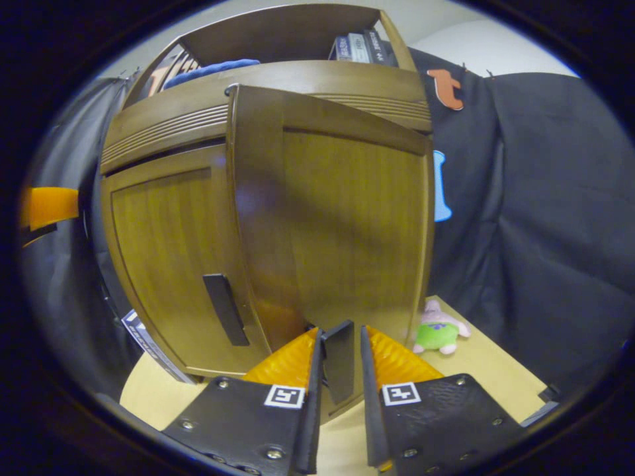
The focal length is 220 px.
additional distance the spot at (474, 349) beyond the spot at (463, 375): 0.352 m
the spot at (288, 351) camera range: 0.110 m
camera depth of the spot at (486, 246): 0.764 m
